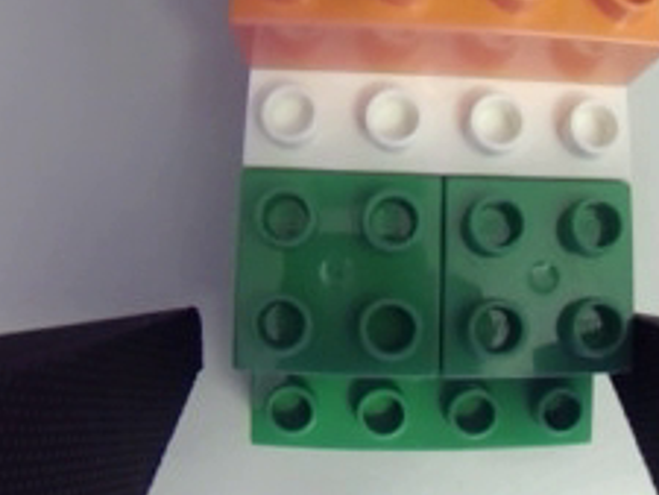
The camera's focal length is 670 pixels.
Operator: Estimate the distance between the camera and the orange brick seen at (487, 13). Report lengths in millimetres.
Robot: 89
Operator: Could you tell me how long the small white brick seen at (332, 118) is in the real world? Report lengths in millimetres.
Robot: 60
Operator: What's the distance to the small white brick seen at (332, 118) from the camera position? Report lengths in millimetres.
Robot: 102
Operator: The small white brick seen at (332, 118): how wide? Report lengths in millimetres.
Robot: 15
